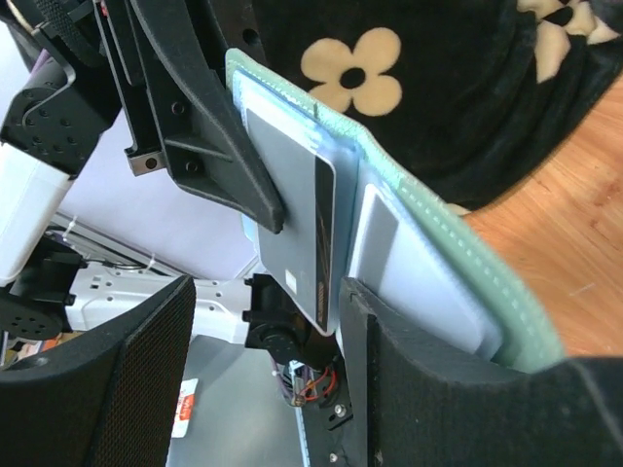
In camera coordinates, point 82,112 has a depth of 10.3 inches.
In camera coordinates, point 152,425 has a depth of 3.9 inches.
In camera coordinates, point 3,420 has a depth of 1.9 inches.
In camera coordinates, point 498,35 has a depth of 16.7 inches.
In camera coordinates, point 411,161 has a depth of 18.5 inches.
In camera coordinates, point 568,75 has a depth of 17.5 inches.
